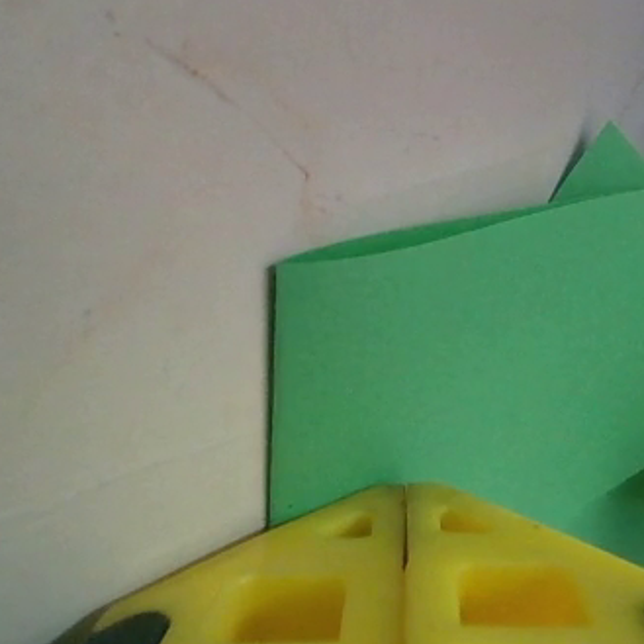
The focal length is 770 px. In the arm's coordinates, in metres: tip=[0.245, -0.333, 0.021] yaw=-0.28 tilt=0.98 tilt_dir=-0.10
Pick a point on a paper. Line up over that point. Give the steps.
Paper: pixel (511, 337)
Spot straight below the gripper: (370, 508)
Gap right in the picture ≈ 0.016 m
Gap up in the picture ≈ 0.019 m
Picture right, in the arm's axes = (cos(yaw), sin(yaw)) = (cos(-0.28), sin(-0.28)) = (0.961, -0.276)
Picture up, in the arm's axes = (-sin(yaw), cos(yaw)) = (0.276, 0.961)
Move = gap right · picture right + gap up · picture up = 0.016 · (0.961, -0.276) + 0.019 · (0.276, 0.961) = (0.021, 0.014) m
New position = tip + move = (0.245, -0.333) + (0.021, 0.014) = (0.266, -0.319) m
Distance to move = √(0.021² + 0.014²) = 0.025 m
Lined up before moving (within 0.02 m)? 0.025 ≥ 0.02, so no
